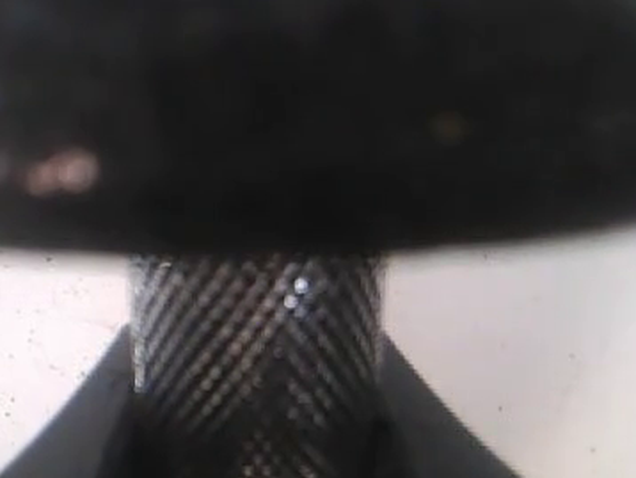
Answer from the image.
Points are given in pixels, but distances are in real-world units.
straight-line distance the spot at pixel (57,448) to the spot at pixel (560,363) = 5.0 inches.
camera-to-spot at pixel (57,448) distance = 3.3 inches.
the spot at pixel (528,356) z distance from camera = 7.4 inches.
